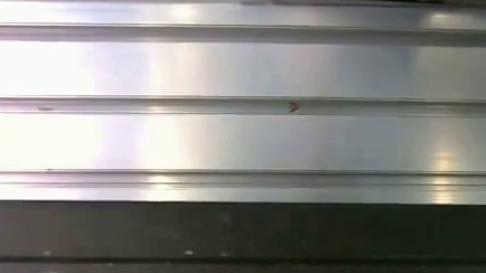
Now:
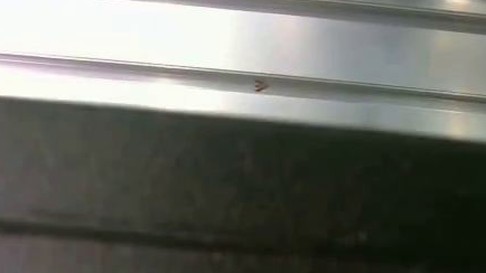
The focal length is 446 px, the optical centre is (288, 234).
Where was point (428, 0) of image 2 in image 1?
[434, 21]
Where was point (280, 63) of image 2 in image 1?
[310, 86]
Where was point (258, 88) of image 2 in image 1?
[291, 109]
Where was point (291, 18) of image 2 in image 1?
[317, 46]
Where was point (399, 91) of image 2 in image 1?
[414, 102]
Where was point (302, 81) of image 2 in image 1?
[331, 99]
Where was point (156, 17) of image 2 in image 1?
[200, 54]
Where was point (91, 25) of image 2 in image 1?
[144, 66]
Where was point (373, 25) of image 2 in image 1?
[387, 46]
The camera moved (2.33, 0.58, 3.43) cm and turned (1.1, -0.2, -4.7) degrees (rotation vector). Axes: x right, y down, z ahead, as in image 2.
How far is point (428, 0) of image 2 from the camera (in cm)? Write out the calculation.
Same point in image 1: (434, 21)
Lens distortion: small
With the camera's turn undone = (434, 21) rotated by (-1.1, 0.2, 4.7) degrees = (451, 44)
Shift in y = 44 - 0 = 44 px
Pixels from centre = 44 - 234 = -190 px
Depth = (focal length · move down - pixels from centre · move ahead) / shift = (446 · 0.58 - (-190) · 3.43) / 44 = (258.68 - (-651.7)) / 44 = 910.38 / 44 = 20.7 cm
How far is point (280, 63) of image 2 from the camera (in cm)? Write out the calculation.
Same point in image 1: (310, 86)
Lens distortion: small
With the camera's turn undone = (310, 86) rotated by (-1.1, 0.2, 4.7) degrees = (323, 98)
Shift in x = 323 - 280 = 43 px
Pixels from centre = 323 - 288 = 35 px
Depth = (focal length · move right - pixels from centre · move ahead) / shift = (446 · 2.33 - 35 · 3.43) / 43 = (1039.18 - 120.05) / 43 = 919.13 / 43 = 21.4 cm
